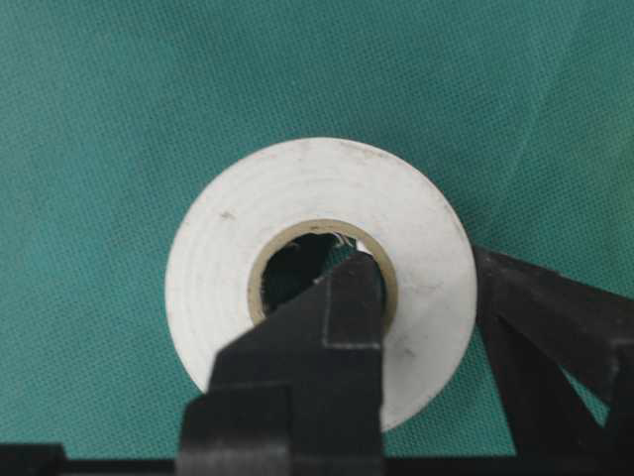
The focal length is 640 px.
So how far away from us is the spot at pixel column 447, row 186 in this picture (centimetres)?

About 18.4 cm

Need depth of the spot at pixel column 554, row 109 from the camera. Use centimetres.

About 18.6 cm

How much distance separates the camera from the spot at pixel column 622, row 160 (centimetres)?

About 18.8 cm

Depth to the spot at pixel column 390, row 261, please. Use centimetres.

About 15.3 cm

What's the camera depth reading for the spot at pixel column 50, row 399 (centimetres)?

About 17.7 cm

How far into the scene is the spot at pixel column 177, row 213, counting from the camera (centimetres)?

About 17.8 cm

